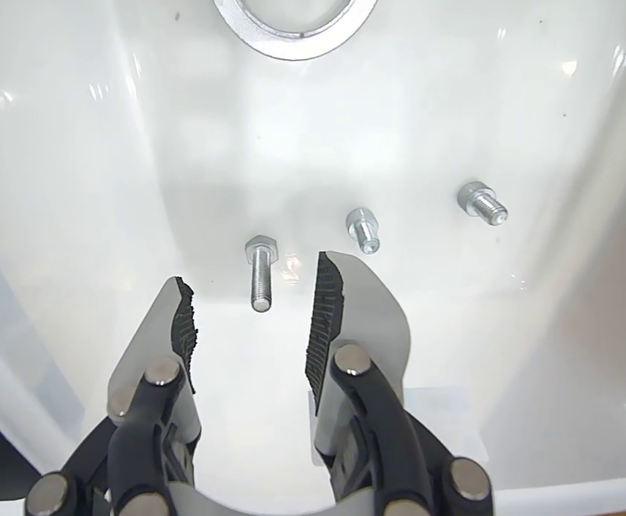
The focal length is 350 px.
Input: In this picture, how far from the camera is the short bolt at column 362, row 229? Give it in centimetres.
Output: I'd say 14.5 centimeters.
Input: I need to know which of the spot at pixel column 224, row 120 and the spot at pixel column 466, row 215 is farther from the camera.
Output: The spot at pixel column 466, row 215 is further away.
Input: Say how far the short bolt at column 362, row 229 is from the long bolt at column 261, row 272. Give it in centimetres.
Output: About 4.4 centimeters, straight-line.
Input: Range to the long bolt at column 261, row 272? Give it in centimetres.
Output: I'd say 13.7 centimeters.
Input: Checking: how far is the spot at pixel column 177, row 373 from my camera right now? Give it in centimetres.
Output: Estimated at 8.1 centimeters.
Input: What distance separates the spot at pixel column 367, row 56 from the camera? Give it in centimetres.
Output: The spot at pixel column 367, row 56 sits about 12.0 centimeters away.
